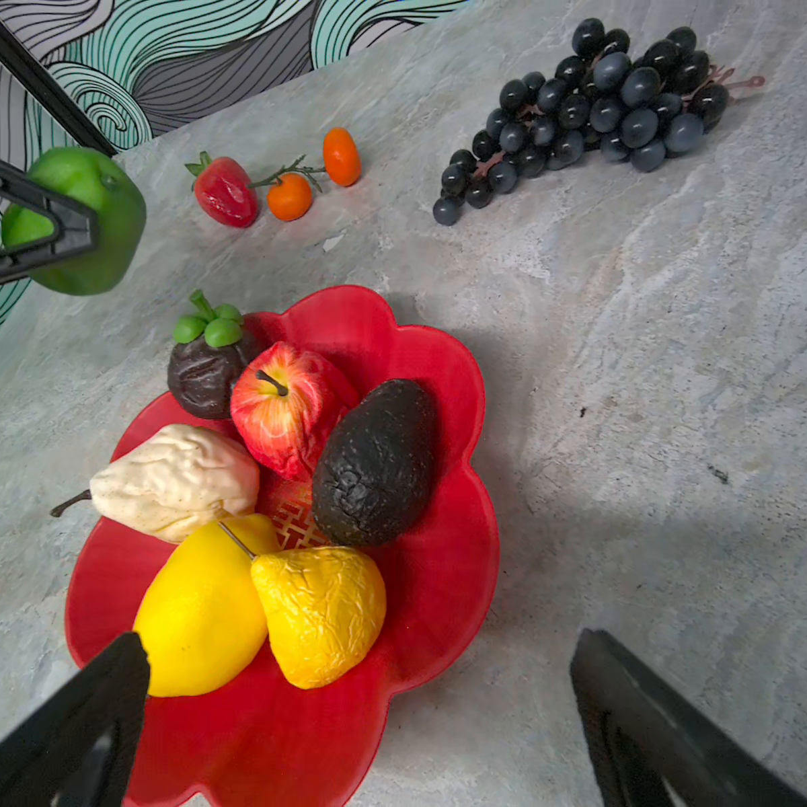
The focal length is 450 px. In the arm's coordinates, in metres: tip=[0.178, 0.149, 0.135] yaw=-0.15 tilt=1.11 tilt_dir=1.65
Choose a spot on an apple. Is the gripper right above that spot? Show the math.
Apple: pixel (293, 396)
Spot straight below the gripper: (484, 689)
Offset right in the image ≈ -0.063 m
Offset up in the image ≈ 0.119 m
Image right, in the arm's axes = (cos(yaw), sin(yaw)) = (cos(-0.15), sin(-0.15)) = (0.989, -0.149)
Image up, in the arm's axes = (-sin(yaw), cos(yaw)) = (0.149, 0.989)
Move = offset right * image right + offset up * image up = -0.063 * (0.989, -0.149) + 0.119 * (0.149, 0.989) = (-0.045, 0.127) m
Goal = tip + move = (0.178, 0.149) + (-0.045, 0.127) = (0.133, 0.276) m
Length of the move = sqrt((-0.045)^2 + 0.127^2) = 0.135 m
Lined up (within 0.02 m)? 0.135 >= 0.02, so no
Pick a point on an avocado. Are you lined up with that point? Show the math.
Avocado: pixel (373, 475)
Spot straight below the gripper: (484, 689)
Offset right in the image ≈ -0.025 m
Offset up in the image ≈ 0.075 m
Image right, in the arm's axes = (cos(yaw), sin(yaw)) = (cos(-0.15), sin(-0.15)) = (0.989, -0.149)
Image up, in the arm's axes = (-sin(yaw), cos(yaw)) = (0.149, 0.989)
Move = offset right * image right + offset up * image up = -0.025 * (0.989, -0.149) + 0.075 * (0.149, 0.989) = (-0.014, 0.078) m
Goal = tip + move = (0.178, 0.149) + (-0.014, 0.078) = (0.164, 0.227) m
Length of the move = sqrt((-0.014)^2 + 0.078^2) = 0.079 m
Lined up (within 0.02 m)? 0.079 >= 0.02, so no
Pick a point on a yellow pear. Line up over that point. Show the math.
Yellow pear: pixel (320, 590)
Spot straight below the gripper: (484, 689)
Offset right in the image ≈ -0.053 m
Offset up in the image ≈ 0.034 m
Image right, in the arm's axes = (cos(yaw), sin(yaw)) = (cos(-0.15), sin(-0.15)) = (0.989, -0.149)
Image up, in the arm's axes = (-sin(yaw), cos(yaw)) = (0.149, 0.989)
Move = offset right * image right + offset up * image up = -0.053 * (0.989, -0.149) + 0.034 * (0.149, 0.989) = (-0.047, 0.042) m
Goal = tip + move = (0.178, 0.149) + (-0.047, 0.042) = (0.131, 0.191) m
Length of the move = sqrt((-0.047)^2 + 0.042^2) = 0.063 m
Lined up before moving (within 0.02 m)? 0.063 >= 0.02, so no
